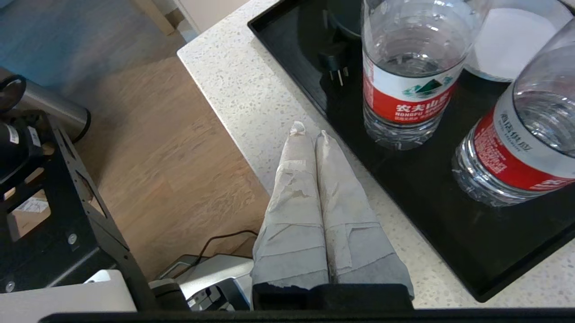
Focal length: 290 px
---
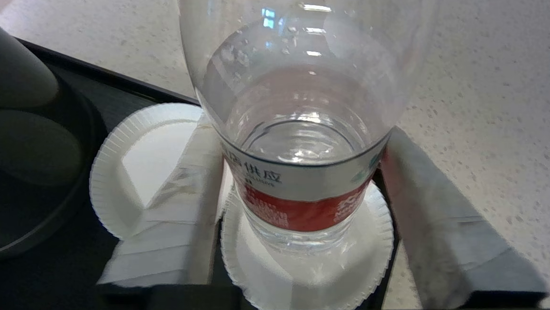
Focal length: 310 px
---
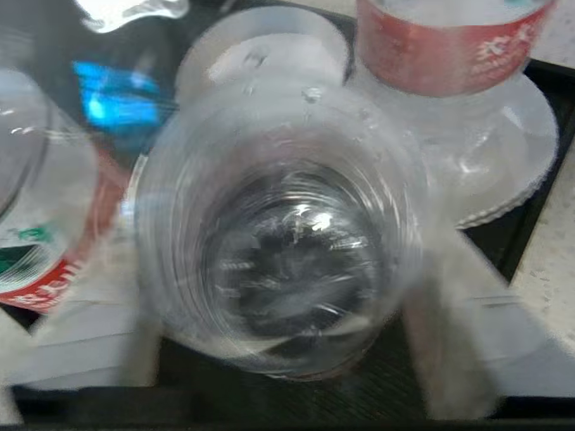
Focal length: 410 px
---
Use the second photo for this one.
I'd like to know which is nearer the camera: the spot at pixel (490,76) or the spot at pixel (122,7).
spot at pixel (490,76)
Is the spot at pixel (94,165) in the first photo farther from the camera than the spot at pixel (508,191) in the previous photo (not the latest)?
yes
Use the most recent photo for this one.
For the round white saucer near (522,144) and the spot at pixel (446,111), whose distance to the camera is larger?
round white saucer near (522,144)
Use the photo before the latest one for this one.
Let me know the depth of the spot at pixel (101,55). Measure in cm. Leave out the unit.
26.9
